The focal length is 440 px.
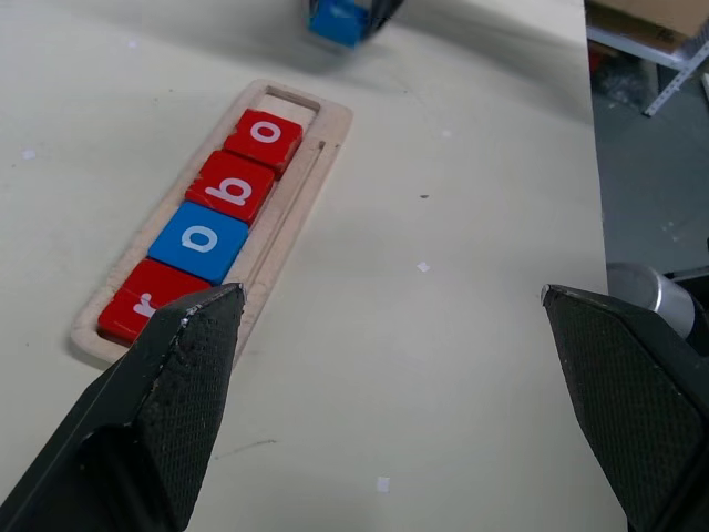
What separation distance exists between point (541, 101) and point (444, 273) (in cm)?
16.1

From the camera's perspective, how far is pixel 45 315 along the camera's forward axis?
0.157 meters

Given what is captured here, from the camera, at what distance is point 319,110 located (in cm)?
23.6

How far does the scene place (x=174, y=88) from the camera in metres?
0.226

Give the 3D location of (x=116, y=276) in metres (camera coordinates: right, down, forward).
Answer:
(-0.092, 0.003, 0.168)

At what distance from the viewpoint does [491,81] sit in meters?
0.282

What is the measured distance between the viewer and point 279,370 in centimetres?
16.5

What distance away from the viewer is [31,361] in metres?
0.148

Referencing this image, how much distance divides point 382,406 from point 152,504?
112mm

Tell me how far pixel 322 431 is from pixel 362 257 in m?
0.077

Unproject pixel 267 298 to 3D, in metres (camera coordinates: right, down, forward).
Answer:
(-0.035, 0.013, 0.178)

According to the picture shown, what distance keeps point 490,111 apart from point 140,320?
0.227 m

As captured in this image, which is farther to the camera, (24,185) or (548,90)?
(548,90)

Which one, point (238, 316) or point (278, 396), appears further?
point (278, 396)

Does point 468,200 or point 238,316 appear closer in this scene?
point 238,316

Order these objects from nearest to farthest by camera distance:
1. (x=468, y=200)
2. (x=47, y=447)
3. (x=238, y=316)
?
(x=47, y=447)
(x=238, y=316)
(x=468, y=200)

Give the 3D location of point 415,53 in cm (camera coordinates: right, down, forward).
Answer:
(4.0, -13.8, 28.0)

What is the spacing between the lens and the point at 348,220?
20.7 cm

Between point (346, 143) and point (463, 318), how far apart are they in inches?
4.32

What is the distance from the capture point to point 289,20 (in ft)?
0.891

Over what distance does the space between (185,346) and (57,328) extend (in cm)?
11.6

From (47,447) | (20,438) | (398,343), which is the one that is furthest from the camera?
(398,343)

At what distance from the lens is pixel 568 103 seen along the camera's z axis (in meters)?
0.289
